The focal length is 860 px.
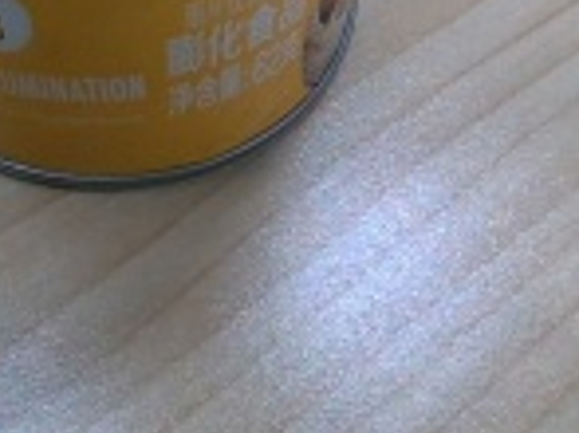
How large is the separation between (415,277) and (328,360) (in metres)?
0.02

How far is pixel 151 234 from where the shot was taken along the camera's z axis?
0.357ft

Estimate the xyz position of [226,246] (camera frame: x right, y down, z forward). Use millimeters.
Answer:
(-8, 4, 109)

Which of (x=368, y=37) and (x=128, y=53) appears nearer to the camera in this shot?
(x=128, y=53)

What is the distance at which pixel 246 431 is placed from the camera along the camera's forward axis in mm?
97

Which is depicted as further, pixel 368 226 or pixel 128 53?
pixel 368 226

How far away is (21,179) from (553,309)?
7.0 centimetres

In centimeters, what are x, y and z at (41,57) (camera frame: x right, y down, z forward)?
(-2.6, -1.6, 8.9)

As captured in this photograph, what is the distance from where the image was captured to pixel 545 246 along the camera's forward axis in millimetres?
113

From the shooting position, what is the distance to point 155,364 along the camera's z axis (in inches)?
3.95

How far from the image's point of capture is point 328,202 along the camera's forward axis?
113 millimetres

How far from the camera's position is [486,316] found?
0.11 meters

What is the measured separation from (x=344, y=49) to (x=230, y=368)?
0.05 m

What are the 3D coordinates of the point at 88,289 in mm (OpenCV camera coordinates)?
(-25, 9, 104)

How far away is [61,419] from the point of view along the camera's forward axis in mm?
96

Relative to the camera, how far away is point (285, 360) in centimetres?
10.2

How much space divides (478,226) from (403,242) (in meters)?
0.01

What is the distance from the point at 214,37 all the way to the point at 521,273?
0.05 m

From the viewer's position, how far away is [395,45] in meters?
0.13

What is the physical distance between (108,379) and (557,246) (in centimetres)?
5.9
